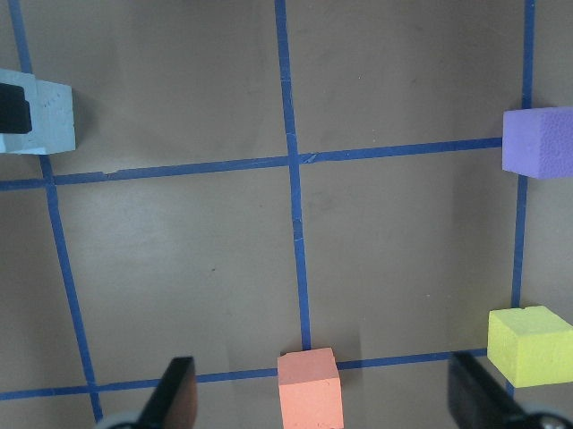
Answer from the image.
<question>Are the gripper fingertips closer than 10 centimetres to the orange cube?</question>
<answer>no</answer>
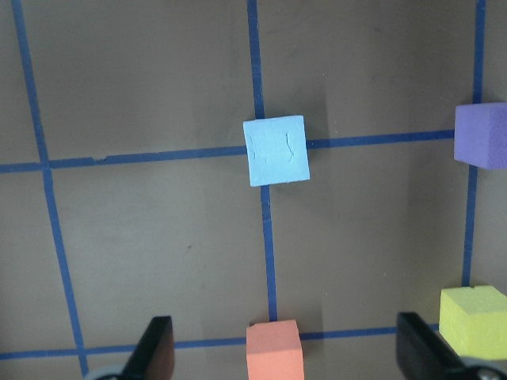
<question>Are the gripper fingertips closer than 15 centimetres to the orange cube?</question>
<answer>no</answer>
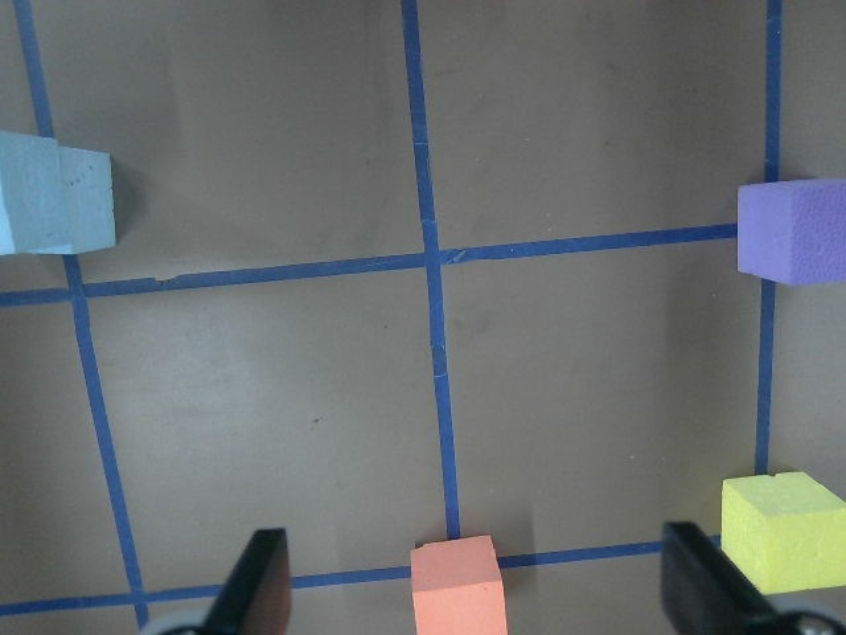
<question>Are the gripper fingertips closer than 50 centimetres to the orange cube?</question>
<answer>yes</answer>
